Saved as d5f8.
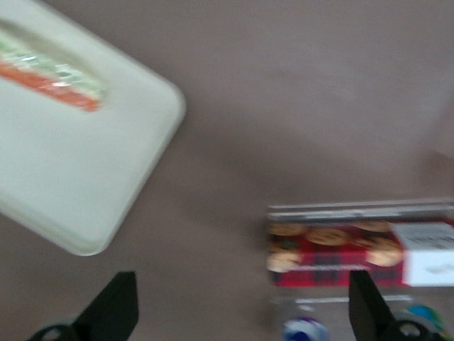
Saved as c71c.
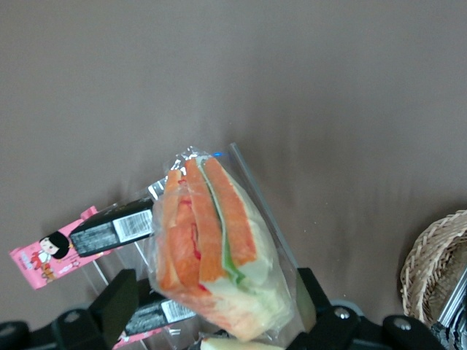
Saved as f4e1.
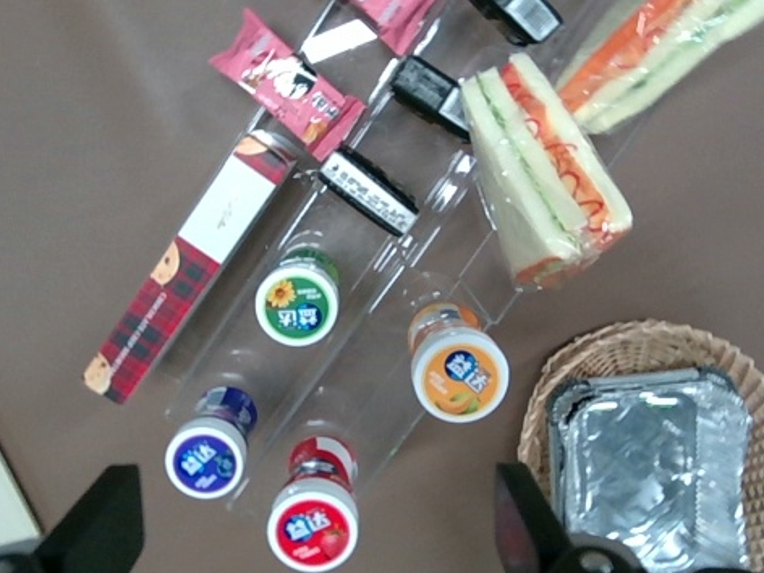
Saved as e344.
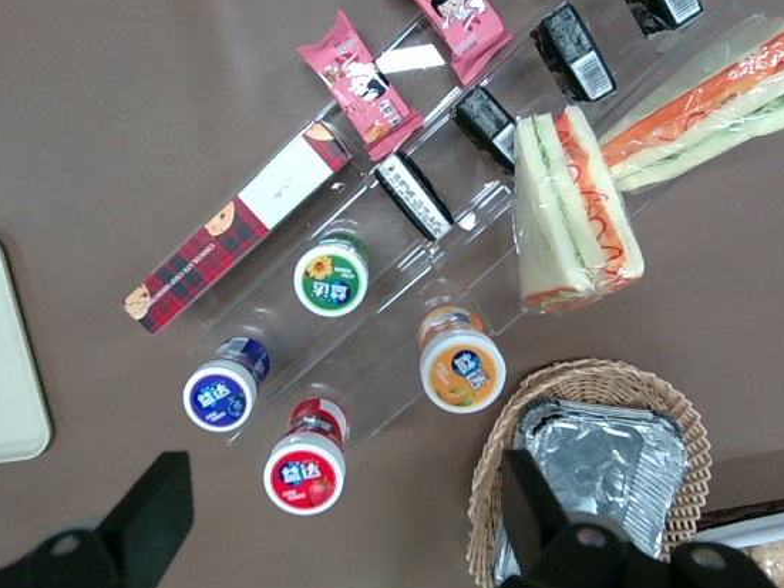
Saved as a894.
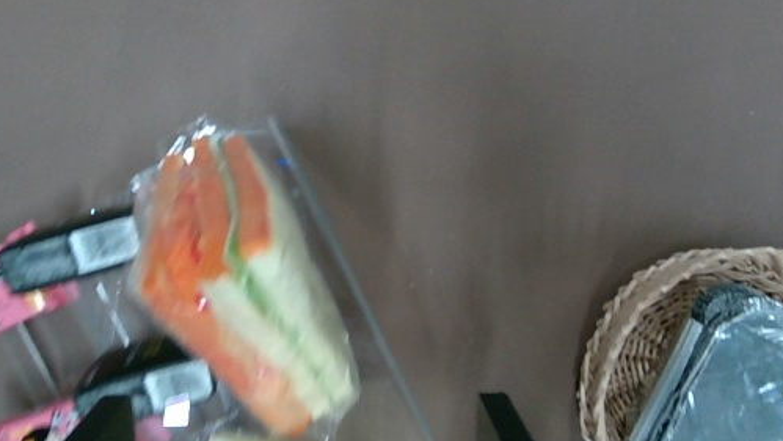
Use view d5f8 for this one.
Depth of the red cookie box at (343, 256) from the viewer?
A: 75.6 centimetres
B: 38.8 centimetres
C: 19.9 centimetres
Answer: B: 38.8 centimetres
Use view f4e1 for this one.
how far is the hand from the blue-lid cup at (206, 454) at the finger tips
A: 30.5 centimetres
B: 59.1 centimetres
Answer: A: 30.5 centimetres
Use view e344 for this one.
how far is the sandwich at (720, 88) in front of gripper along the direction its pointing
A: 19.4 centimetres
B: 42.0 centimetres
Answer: A: 19.4 centimetres
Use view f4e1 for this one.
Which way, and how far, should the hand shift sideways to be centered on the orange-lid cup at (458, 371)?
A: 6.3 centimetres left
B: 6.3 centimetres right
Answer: B: 6.3 centimetres right
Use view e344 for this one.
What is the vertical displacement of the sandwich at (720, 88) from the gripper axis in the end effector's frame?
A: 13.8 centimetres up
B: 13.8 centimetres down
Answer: A: 13.8 centimetres up
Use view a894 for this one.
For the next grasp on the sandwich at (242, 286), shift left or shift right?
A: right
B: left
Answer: B: left
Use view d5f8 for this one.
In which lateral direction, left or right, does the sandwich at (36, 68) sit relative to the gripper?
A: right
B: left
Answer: B: left
